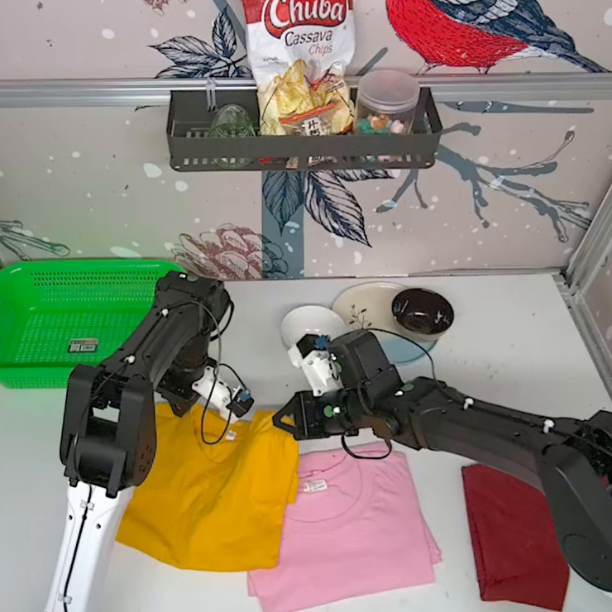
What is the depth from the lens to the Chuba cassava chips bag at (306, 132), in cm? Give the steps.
True span ≈ 14.6 cm
Edge pixels: (259, 136), (352, 128)
Span in the image = sqrt((352 - 259)^2 + (136 - 128)^2) = 93 px
Focal length ≈ 600 px
Distance = focal length * true span / span in the image = 600 * 14.6 / 93 = 94.2 cm
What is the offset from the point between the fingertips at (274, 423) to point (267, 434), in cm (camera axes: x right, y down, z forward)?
-1.1, 1.6, -0.6
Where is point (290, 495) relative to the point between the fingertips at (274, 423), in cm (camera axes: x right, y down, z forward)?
2.3, 10.6, -1.6
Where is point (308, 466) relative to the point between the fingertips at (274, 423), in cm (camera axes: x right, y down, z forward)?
5.6, 7.9, 6.0
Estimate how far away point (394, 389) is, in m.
0.754
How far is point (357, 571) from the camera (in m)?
0.855
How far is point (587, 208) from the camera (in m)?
1.188
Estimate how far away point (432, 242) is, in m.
1.240
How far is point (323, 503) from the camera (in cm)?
91.2
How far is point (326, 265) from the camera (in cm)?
126.0
